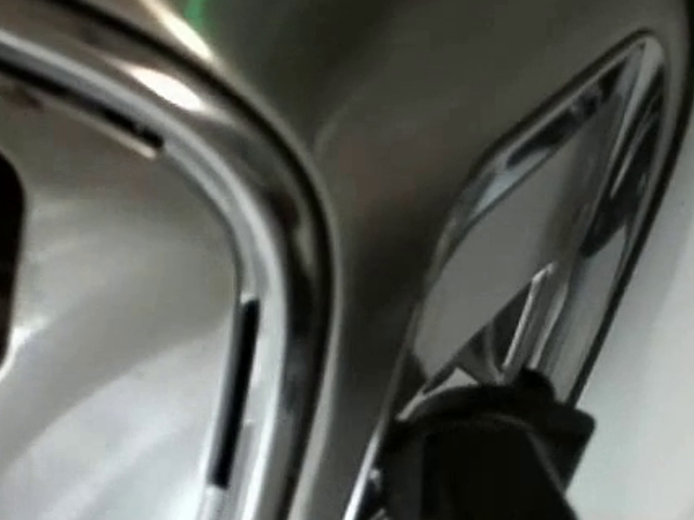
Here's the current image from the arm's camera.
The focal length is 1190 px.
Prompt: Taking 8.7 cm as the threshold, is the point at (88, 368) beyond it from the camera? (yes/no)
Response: yes

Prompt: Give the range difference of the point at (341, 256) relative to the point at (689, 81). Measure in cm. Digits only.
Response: -13.4

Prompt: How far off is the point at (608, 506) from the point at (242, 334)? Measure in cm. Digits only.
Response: 21.7

